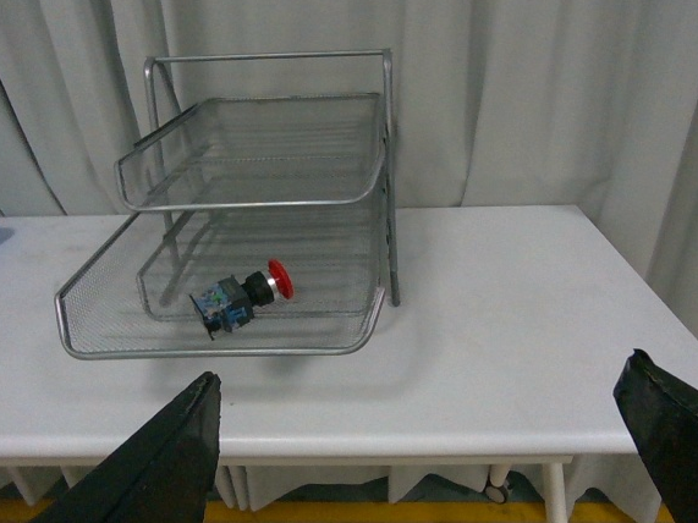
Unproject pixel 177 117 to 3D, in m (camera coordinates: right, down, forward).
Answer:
(-0.218, -0.184, 0.626)

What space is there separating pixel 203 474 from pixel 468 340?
44.6 cm

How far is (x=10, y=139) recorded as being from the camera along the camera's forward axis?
29.48 inches

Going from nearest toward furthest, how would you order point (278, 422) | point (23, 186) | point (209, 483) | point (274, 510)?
1. point (209, 483)
2. point (278, 422)
3. point (23, 186)
4. point (274, 510)

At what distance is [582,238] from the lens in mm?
689

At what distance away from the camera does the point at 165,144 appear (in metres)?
0.659

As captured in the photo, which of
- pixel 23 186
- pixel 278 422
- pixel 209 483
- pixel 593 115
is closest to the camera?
pixel 209 483

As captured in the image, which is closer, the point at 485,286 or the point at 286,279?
the point at 286,279

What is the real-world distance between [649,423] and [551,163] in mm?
701

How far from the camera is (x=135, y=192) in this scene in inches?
19.12

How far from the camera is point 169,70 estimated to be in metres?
0.633

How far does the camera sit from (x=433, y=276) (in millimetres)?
613

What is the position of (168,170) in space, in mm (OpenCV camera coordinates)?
(-247, -125, 670)

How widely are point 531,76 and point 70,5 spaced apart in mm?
592

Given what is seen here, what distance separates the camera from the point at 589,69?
0.640 metres

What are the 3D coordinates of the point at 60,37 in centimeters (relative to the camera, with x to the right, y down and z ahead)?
(-36.6, -28.5, 62.3)

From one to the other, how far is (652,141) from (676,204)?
126 millimetres

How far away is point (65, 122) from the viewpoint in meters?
0.727

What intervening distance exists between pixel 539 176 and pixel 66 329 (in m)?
0.650

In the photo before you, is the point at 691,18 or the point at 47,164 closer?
the point at 691,18

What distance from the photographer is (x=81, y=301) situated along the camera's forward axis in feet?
1.313

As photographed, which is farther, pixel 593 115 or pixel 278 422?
pixel 593 115

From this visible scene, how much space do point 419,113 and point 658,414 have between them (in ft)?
2.116
